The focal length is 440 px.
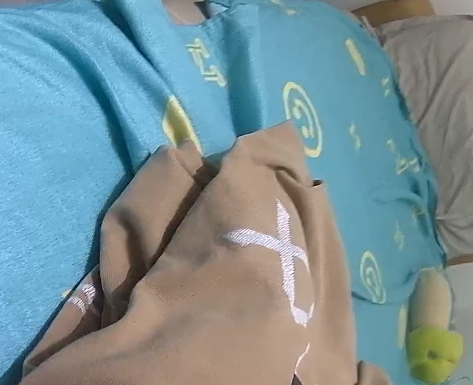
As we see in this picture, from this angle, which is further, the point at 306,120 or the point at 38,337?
the point at 306,120

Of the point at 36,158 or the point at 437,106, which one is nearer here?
the point at 36,158

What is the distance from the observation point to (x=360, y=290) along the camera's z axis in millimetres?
440

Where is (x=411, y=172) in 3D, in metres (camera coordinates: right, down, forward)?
(0.360, -0.050, 0.856)

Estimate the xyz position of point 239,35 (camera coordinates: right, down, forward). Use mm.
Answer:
(3, -116, 306)

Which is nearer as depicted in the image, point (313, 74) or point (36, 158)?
point (36, 158)

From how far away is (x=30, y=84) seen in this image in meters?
0.17

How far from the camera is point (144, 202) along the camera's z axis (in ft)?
0.53

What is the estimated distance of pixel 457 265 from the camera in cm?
139.3

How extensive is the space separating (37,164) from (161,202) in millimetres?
52

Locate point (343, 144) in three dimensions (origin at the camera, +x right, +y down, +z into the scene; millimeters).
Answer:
(129, -61, 522)

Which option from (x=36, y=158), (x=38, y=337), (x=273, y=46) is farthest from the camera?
(x=273, y=46)

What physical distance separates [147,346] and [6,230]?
0.241ft

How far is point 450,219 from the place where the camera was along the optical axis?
110.7cm

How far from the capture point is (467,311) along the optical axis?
1443 millimetres

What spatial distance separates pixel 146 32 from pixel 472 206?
1125mm

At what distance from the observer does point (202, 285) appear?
0.414 ft

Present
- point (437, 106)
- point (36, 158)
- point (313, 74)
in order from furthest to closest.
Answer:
point (437, 106) → point (313, 74) → point (36, 158)

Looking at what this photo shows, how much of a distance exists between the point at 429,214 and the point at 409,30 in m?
0.49

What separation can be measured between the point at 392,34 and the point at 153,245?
42.27 inches

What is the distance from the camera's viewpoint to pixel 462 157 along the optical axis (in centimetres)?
105.1

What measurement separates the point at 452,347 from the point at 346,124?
400 millimetres

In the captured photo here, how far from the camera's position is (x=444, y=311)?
2.182ft
